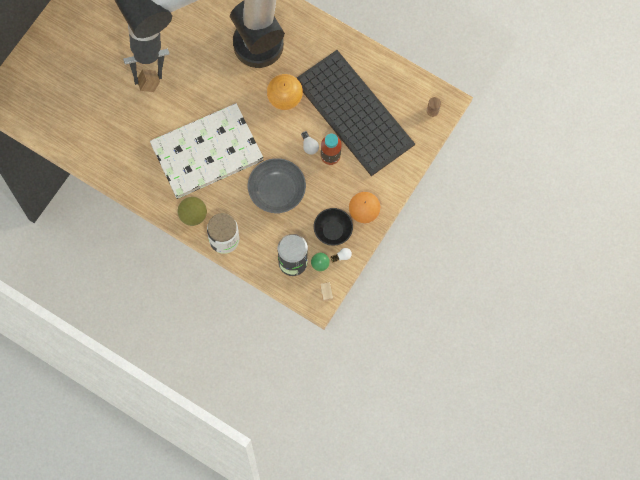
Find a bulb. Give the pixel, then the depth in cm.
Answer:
(309, 143), 320.6 cm

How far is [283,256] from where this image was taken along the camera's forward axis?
303.6 centimetres

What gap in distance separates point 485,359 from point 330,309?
3.245ft

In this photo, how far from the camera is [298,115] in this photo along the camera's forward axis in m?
3.265

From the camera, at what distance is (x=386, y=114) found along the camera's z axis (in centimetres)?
325.0

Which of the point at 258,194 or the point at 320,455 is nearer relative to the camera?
the point at 258,194

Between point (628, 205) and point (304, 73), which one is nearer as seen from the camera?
point (304, 73)

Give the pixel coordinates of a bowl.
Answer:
(276, 185)

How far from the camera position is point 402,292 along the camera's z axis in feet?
13.263

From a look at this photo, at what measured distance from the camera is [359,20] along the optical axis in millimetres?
4296

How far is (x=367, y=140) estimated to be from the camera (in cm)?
323.1

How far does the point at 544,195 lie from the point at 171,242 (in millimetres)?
1120

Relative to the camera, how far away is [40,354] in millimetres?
3843

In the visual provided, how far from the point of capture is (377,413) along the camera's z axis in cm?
393.8

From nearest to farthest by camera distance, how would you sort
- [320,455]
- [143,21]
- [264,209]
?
[143,21] → [264,209] → [320,455]

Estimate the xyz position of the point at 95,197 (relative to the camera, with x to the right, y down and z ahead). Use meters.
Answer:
(-0.668, -0.126, 4.116)

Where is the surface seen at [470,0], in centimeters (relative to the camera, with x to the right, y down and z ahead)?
(47.0, -74.8, 432.1)

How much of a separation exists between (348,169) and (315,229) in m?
0.175

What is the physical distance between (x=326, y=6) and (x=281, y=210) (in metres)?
1.316
